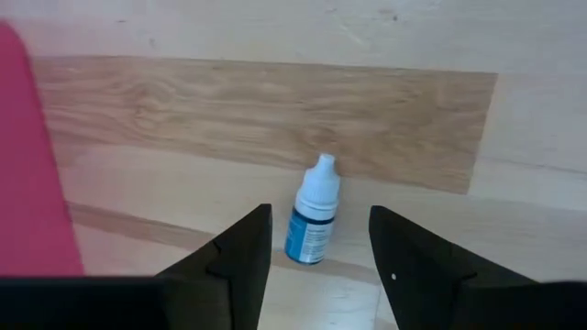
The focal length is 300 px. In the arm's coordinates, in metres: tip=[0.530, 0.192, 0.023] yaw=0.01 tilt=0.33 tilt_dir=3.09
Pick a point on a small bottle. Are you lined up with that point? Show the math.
Small bottle: at (316, 197)
Spot straight below the gripper: (332, 201)
Error right in the picture ~ -0.006 m
Error up in the picture ~ 0.001 m
Picture right, in the arm's axes = (cos(yaw), sin(yaw)) = (cos(0.01), sin(0.01)) = (1.000, 0.010)
Picture up, in the arm's axes = (-sin(yaw), cos(yaw)) = (-0.010, 1.000)
Move = error right * picture right + error up * picture up = -0.006 * (1.000, 0.010) + 0.001 * (-0.010, 1.000) = (-0.006, 0.001) m
New position = tip + move = (0.530, 0.192) + (-0.006, 0.001) = (0.524, 0.193) m
Length of the move = sqrt((-0.006)**2 + 0.001**2) = 0.006 m
Lined up (within 0.02 m)? 0.006 < 0.02, so yes
